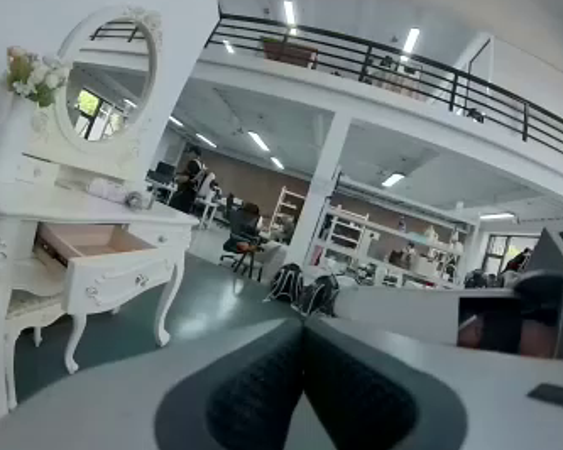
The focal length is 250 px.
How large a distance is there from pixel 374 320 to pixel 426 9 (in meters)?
4.986

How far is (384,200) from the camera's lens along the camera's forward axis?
3348 mm

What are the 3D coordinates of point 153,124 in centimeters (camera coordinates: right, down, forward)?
(-70.9, -52.7, 124.1)

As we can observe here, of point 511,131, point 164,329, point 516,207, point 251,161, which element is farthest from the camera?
point 251,161

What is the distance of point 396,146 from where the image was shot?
142.71 inches

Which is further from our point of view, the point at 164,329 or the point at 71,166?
the point at 164,329

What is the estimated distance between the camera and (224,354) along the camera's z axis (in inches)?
3.27

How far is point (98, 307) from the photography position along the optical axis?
0.501 meters

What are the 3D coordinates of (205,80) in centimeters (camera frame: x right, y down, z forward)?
(-114.3, -206.4, 325.7)

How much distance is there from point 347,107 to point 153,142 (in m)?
2.456

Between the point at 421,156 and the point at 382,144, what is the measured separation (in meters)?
0.672

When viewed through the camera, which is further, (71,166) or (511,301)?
(71,166)

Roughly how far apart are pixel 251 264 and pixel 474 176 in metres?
3.794

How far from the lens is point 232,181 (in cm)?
645.7

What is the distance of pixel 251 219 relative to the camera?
4.373 m

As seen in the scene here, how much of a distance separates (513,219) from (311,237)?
4.776m

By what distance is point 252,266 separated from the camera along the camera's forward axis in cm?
353.3

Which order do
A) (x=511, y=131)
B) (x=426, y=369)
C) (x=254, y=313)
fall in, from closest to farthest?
(x=426, y=369) < (x=254, y=313) < (x=511, y=131)

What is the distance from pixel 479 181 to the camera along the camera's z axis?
11.619 ft

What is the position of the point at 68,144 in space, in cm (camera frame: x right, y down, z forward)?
(-86.0, -28.8, 82.8)

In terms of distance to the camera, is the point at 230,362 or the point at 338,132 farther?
the point at 338,132

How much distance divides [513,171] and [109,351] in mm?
4431

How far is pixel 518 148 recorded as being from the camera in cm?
253.2
